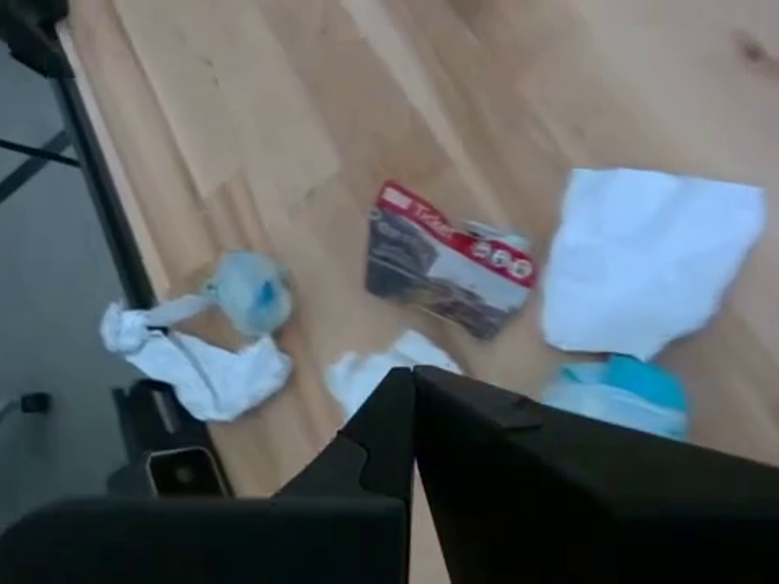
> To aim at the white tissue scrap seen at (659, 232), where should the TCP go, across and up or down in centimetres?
Correction is 11.4cm right and 0.4cm up.
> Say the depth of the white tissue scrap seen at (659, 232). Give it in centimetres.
It's about 21.7cm away.
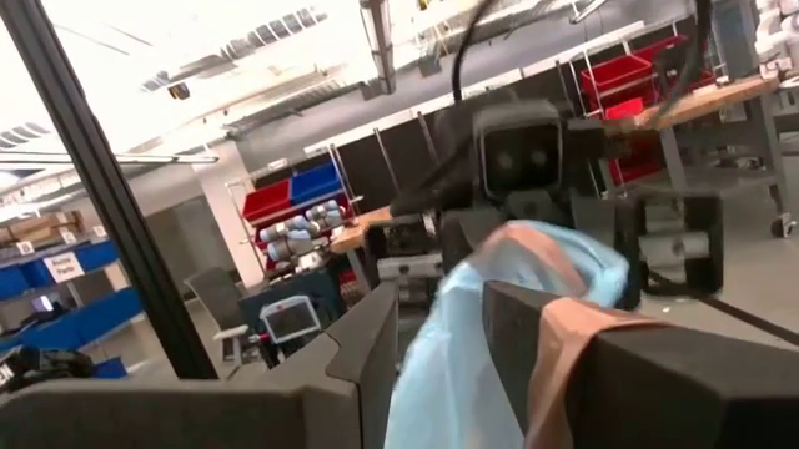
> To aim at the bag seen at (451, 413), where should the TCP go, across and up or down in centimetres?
Correction is 0.5cm right and 4.5cm down.
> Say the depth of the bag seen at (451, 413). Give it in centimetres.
It's about 12.8cm away.
